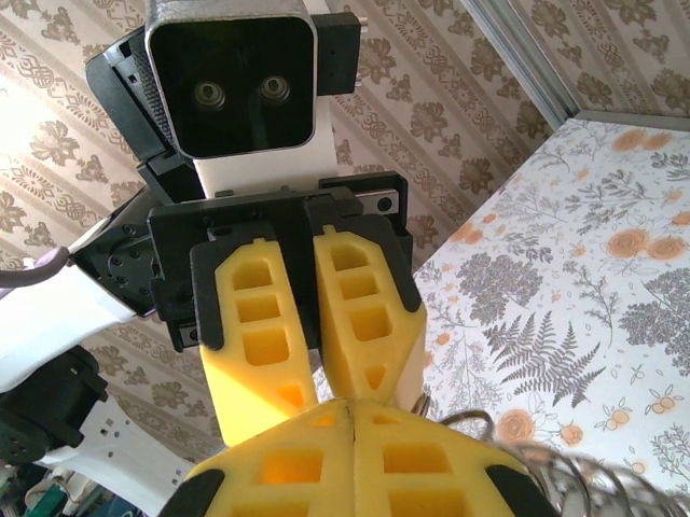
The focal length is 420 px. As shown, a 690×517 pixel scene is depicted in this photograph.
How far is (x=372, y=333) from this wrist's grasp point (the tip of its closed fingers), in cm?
2.7

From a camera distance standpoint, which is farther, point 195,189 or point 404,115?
point 404,115

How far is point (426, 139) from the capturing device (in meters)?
0.72

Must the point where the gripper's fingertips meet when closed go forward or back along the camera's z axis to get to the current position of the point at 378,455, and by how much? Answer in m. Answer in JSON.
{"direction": "back", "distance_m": 0.026}

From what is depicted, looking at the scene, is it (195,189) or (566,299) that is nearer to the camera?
(195,189)

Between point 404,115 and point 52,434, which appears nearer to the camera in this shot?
point 52,434

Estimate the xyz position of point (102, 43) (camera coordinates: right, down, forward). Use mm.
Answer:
(-346, -303, 587)

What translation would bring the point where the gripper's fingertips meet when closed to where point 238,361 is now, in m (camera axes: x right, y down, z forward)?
(-0.027, -0.011, 0.008)

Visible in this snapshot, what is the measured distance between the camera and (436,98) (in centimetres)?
70.1

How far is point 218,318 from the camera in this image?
109 mm

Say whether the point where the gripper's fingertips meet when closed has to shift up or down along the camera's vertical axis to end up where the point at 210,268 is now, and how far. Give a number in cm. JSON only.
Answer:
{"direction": "up", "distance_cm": 3.3}

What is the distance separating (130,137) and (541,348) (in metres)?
0.44

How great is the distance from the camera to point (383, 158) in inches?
28.49

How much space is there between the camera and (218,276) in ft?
0.39

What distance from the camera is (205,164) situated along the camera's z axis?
139 mm

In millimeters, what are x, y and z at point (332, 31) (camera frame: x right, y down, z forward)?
(-4, -65, 120)

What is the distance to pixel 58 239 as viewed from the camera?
0.68 meters

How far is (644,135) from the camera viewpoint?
544mm

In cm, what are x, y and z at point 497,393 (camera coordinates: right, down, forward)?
(16.6, 15.1, 46.6)

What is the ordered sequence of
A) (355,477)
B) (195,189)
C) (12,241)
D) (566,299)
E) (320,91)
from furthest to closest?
(12,241) > (566,299) > (195,189) > (320,91) > (355,477)

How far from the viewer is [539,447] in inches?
15.52

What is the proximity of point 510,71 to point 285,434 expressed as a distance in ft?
2.54

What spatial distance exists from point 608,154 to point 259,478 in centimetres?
65.0

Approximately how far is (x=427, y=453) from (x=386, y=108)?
68.3 cm

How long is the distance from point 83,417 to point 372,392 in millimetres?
412

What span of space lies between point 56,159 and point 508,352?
2.281 feet

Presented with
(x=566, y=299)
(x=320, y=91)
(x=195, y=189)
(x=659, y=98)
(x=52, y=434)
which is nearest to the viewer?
(x=320, y=91)
